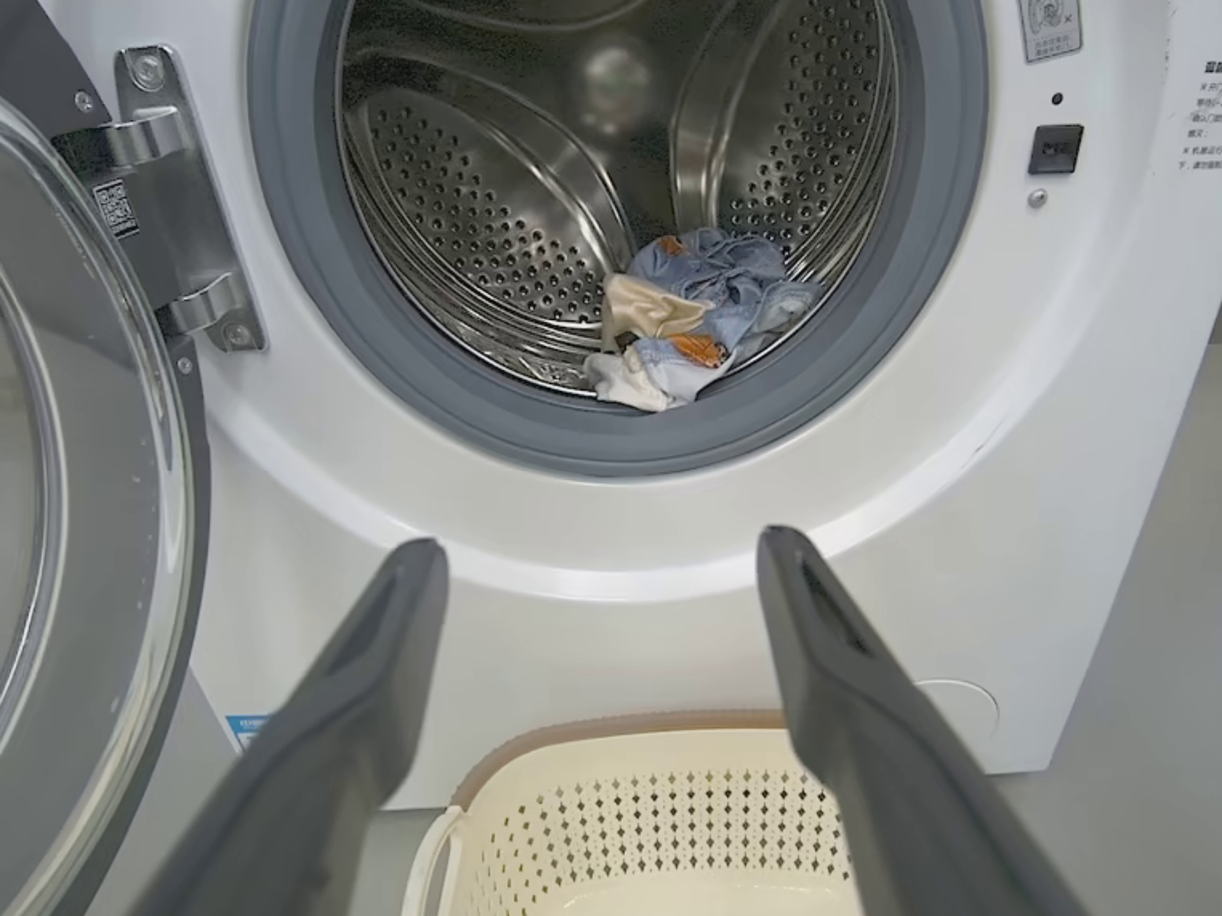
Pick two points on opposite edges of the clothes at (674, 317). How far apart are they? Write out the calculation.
True span ≈ 15.0 cm
Edges: (591, 379), (775, 244)
Span in pixels = sqrt((775 - 591)^2 + (379 - 244)^2) = 228 px
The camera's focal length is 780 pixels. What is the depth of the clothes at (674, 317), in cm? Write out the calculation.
Depth = focal length * true span / span in pixels = 780 * 15.0 / 228 = 51.3 cm
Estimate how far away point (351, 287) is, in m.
0.37
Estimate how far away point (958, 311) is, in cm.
38.7
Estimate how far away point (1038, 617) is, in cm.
47.8
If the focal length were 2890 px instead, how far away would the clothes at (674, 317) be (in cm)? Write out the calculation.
Depth = focal length * true span / span in pixels = 2890 * 15.0 / 228 = 190.1 cm
